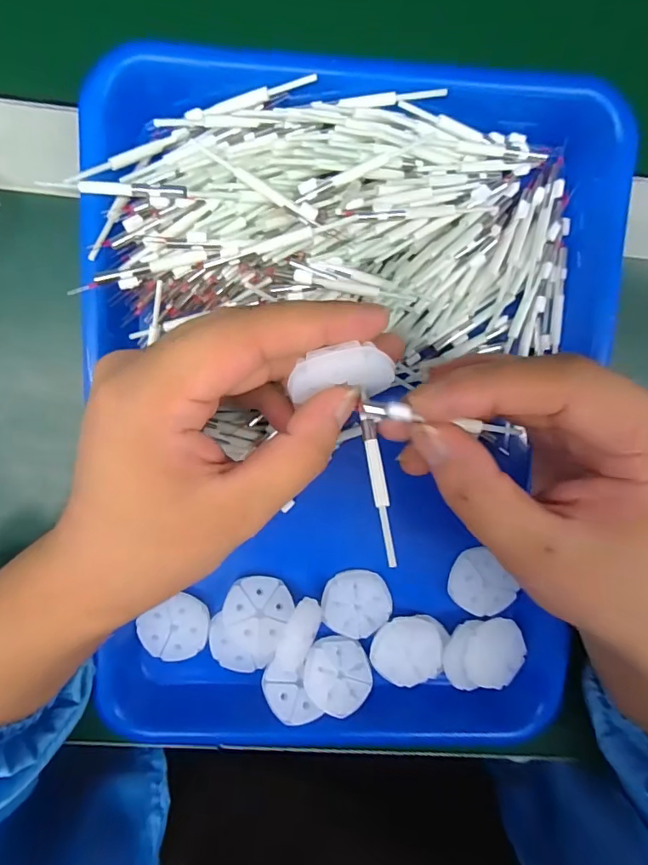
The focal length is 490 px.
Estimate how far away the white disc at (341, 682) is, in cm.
26.5
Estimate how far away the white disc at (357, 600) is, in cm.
26.8
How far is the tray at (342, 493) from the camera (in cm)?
24.3
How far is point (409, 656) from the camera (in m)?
0.26
